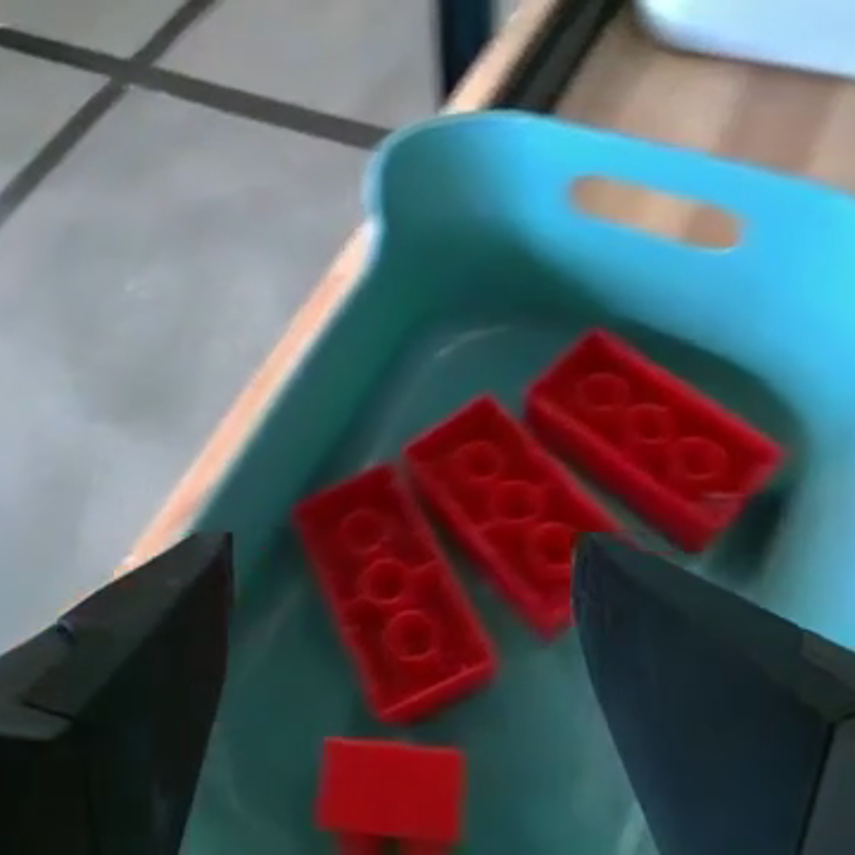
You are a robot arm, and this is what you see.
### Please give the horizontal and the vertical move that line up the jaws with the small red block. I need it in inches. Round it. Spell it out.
left zero inches, then down three inches

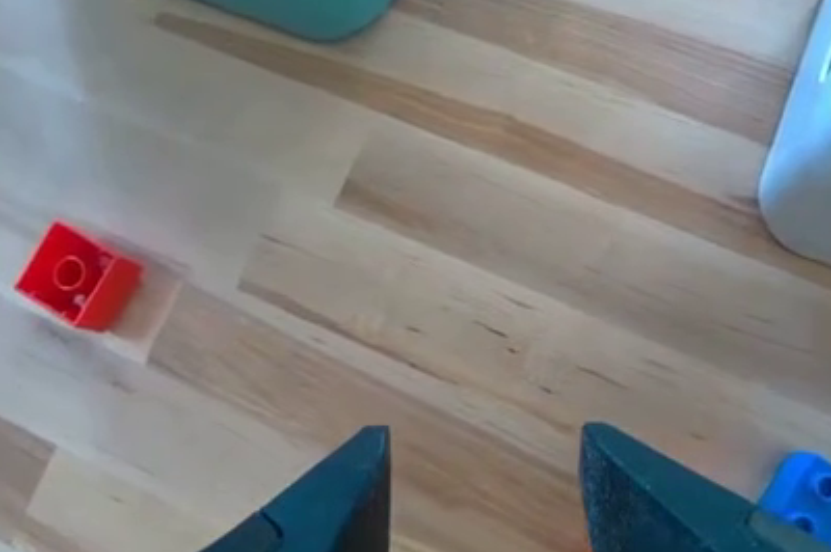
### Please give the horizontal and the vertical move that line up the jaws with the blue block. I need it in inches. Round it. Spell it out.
right five inches, then down three inches

